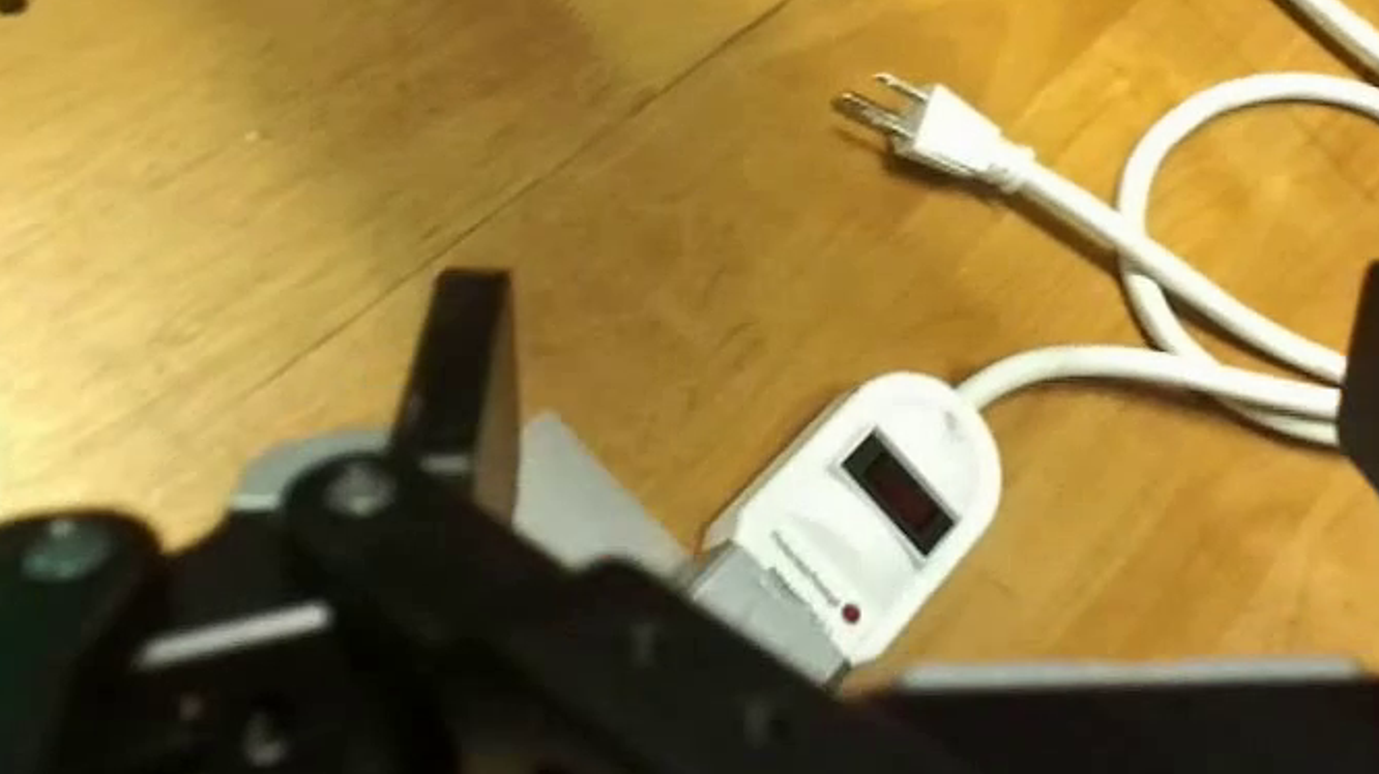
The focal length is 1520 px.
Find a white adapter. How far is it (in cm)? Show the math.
Position in the image: (862, 512)
Edge pixels: (795, 440), (949, 571)
Span in the image = sqrt((949 - 795)^2 + (571 - 440)^2) = 202 px
Real span: about 5.3 cm
Distance = focal length * real span / span in the image = 1520 * 5.3 / 202 = 39.9 cm
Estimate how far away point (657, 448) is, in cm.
40.4
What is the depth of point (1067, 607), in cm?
43.2
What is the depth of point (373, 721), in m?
0.116
